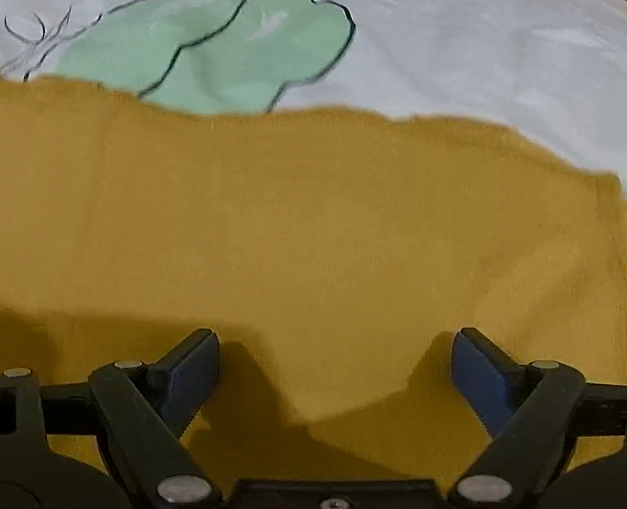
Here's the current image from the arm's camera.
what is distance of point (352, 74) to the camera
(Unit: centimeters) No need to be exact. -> 28 centimeters.
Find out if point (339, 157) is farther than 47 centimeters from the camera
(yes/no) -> No.
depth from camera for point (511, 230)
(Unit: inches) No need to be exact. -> 7 inches.
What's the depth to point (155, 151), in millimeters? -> 227 millimeters.
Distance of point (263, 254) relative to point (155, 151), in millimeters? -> 85 millimeters.
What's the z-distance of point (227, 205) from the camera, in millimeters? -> 201 millimeters.
